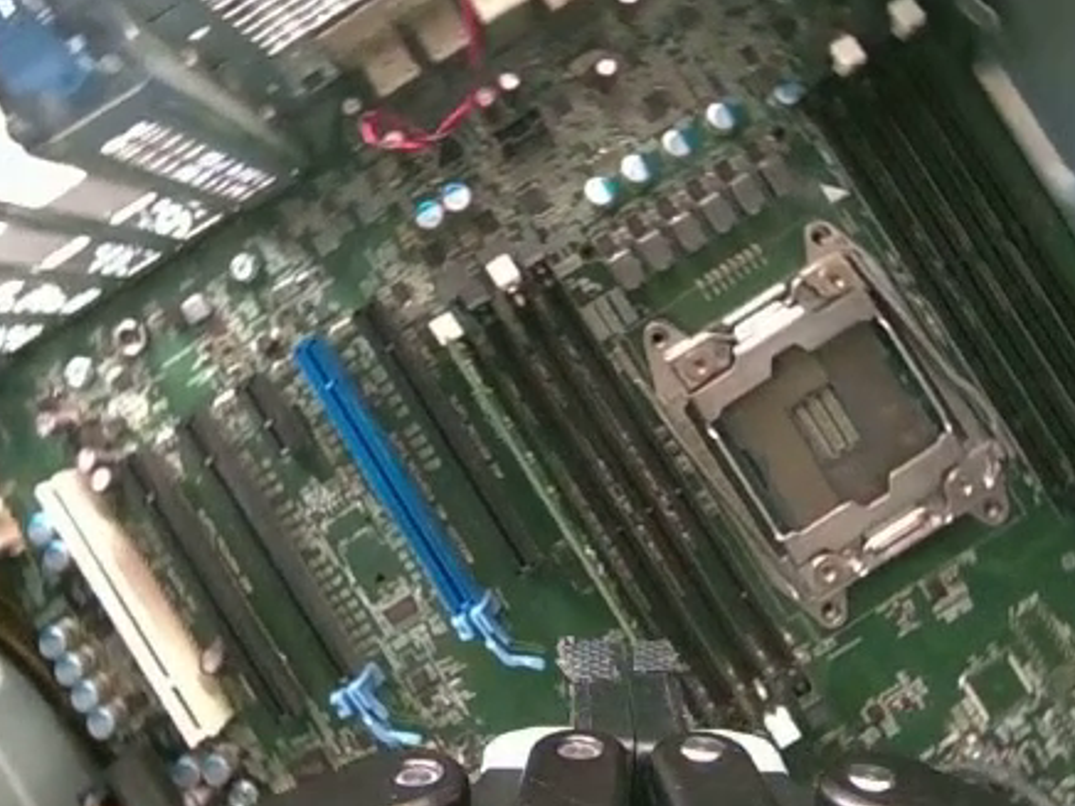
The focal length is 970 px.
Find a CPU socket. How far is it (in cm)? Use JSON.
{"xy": [846, 435], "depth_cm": 28.5}
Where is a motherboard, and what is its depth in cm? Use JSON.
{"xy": [718, 368], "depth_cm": 28.4}
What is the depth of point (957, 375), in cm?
28.0
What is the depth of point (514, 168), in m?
0.29
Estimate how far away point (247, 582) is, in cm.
29.0
